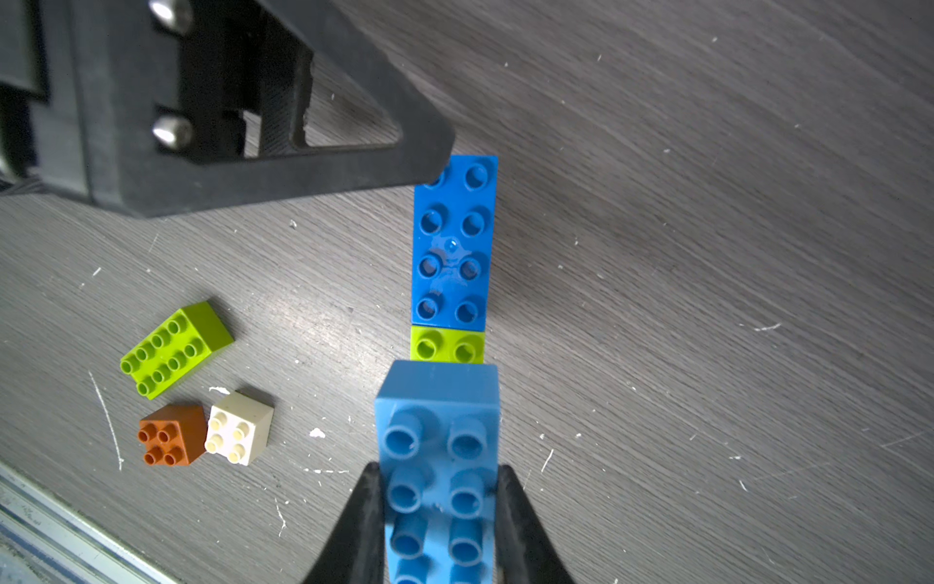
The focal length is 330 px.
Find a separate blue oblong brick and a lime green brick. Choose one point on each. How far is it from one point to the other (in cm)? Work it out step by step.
Separate blue oblong brick: pixel (439, 209), depth ≈ 9.6 cm
Lime green brick: pixel (192, 335), depth ≈ 20.1 cm
Gap across the image ≈ 16.4 cm
Depth gap = 20.1 − 9.6 = 10.5 cm
Straight-line distance = √(gap across the image² + depth gap²) = √(16.4² + 10.5²) = 19.5 cm
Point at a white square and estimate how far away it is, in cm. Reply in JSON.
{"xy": [241, 418], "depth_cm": 20.7}
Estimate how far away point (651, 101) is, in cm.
15.8
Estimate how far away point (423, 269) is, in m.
0.106
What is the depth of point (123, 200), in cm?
6.9
